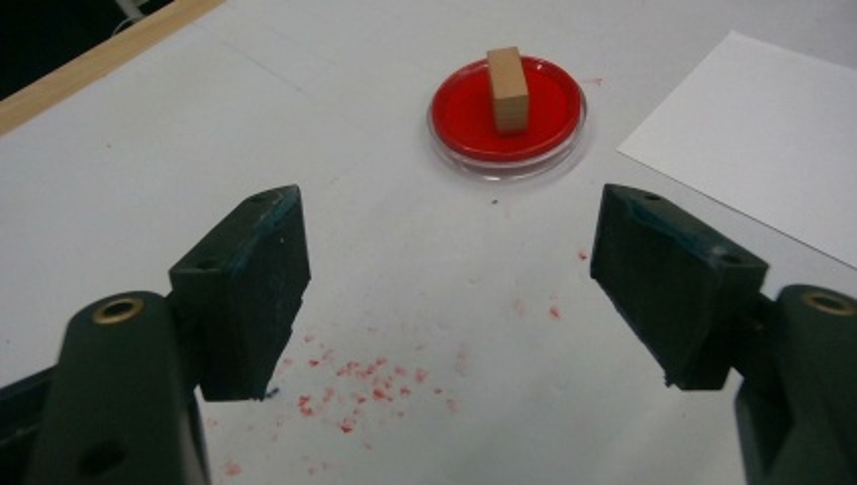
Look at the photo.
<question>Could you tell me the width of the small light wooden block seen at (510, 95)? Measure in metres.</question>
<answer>Approx. 0.016 m</answer>
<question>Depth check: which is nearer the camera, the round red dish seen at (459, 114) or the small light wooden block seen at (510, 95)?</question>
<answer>The small light wooden block</answer>
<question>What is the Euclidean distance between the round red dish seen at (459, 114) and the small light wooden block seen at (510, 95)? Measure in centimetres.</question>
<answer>Approx. 3.8 cm</answer>
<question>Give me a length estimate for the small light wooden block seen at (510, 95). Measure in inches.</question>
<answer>Approx. 1.6 in</answer>
